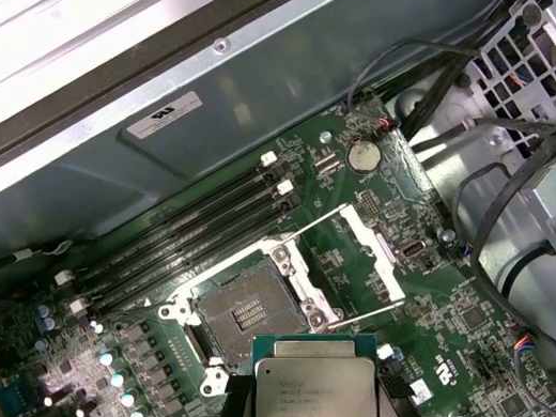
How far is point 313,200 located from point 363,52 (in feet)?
0.32

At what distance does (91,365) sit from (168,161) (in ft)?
0.49

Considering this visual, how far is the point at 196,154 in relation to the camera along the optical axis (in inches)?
9.28

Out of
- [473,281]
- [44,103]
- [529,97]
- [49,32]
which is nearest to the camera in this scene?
[44,103]

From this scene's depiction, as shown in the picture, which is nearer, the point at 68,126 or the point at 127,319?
the point at 68,126

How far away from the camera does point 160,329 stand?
27.2 cm

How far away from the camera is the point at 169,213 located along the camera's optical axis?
276mm

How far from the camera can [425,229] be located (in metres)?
0.27

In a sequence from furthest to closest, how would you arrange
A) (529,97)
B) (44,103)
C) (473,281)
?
(473,281) → (529,97) → (44,103)

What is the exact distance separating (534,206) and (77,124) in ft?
0.63

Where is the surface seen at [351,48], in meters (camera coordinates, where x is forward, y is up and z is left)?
(0.204, 0.077, -0.035)

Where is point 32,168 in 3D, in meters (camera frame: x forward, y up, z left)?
(0.130, 0.012, 0.075)

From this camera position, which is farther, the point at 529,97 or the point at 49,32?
the point at 49,32

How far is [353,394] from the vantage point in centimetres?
14.8

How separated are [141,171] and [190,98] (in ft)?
0.20

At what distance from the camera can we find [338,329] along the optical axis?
26.5 cm

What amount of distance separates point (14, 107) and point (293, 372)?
29.4 centimetres

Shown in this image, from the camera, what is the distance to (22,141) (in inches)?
5.12

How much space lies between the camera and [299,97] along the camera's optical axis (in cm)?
23.6

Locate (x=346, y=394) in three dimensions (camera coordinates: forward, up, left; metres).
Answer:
(0.148, -0.065, -0.024)

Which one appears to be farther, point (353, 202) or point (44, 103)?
point (353, 202)

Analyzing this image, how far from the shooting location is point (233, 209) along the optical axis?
0.904ft

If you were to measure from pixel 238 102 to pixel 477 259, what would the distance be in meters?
0.17
